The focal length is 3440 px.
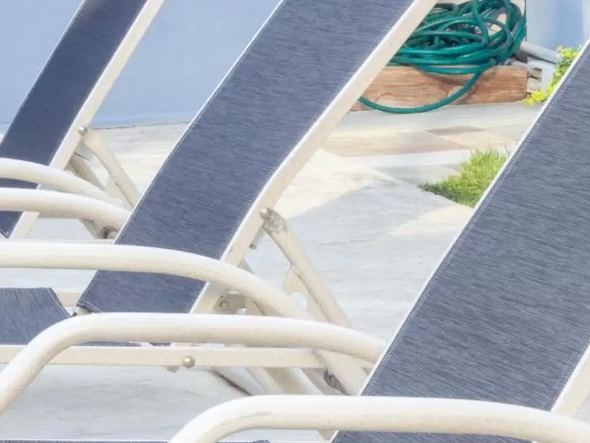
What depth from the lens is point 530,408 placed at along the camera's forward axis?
3.75 meters

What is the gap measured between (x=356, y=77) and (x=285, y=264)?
430 cm

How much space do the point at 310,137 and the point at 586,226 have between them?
1.41 metres

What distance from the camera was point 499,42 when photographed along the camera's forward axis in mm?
16347

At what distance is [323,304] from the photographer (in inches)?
239

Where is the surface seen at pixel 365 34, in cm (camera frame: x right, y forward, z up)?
(12, 592, 32)

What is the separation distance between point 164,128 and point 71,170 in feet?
23.4

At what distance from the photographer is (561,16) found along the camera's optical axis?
16.5 m

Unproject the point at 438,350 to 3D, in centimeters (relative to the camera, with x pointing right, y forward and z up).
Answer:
(20, 467, -18)

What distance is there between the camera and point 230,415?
3.46 m

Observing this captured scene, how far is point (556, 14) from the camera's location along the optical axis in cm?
1660

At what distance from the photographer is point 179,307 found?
19.5 ft

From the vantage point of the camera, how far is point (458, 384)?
14.9ft

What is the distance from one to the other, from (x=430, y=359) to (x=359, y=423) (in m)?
1.18

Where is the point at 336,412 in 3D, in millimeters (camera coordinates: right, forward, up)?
(42, 3492, -194)

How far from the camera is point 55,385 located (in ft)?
24.6
